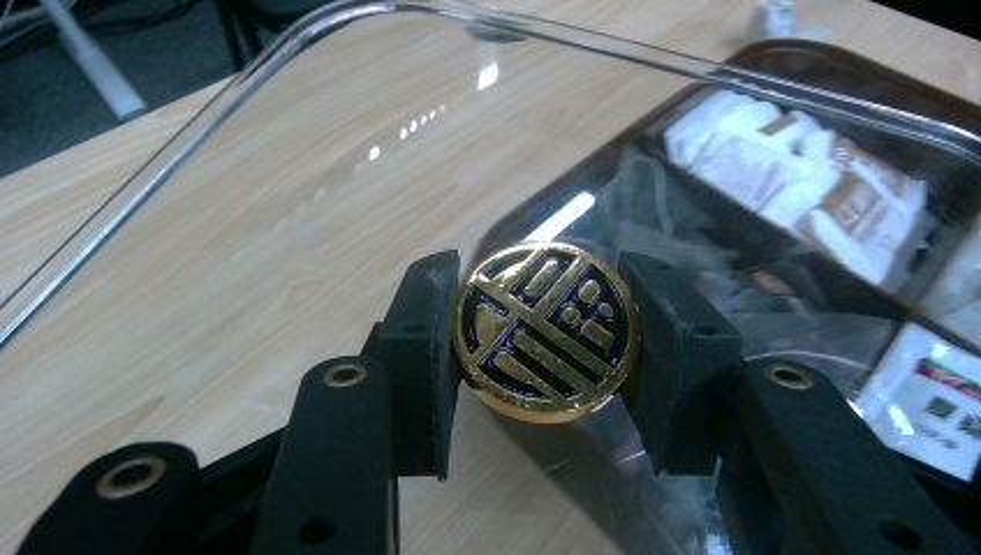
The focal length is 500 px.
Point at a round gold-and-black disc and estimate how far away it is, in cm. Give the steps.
Pixel: (547, 327)
Edges: (547, 243), (547, 422)
Size in pixels = 422 - 243 = 179 px
Real size ≈ 3.3 cm
Depth = focal length × real size / size in pixels = 500 × 3.3 / 179 = 9.2 cm
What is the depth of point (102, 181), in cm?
28.9
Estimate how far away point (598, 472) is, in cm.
16.5
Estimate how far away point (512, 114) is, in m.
0.322
